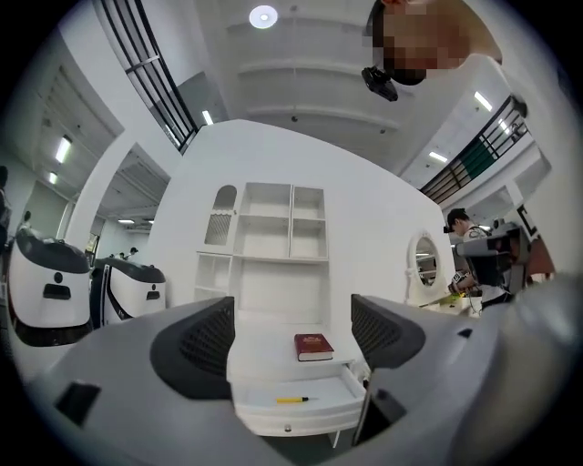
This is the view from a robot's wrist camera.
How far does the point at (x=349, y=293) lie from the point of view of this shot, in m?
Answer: The distance between the lens and the point at (x=349, y=293) is 1.095 m.
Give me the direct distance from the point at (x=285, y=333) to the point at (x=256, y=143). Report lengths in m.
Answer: As the crow flies, the point at (x=285, y=333) to the point at (x=256, y=143) is 2.160 m.
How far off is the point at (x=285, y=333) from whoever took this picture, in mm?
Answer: In camera coordinates, the point at (x=285, y=333) has a depth of 778 mm.
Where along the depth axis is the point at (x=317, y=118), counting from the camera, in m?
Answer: The point at (x=317, y=118) is at a depth of 3.719 m.
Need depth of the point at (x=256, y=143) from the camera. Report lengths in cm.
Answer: In this image, the depth of the point at (x=256, y=143) is roughly 168.5 cm.
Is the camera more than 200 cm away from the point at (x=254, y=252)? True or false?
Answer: False.
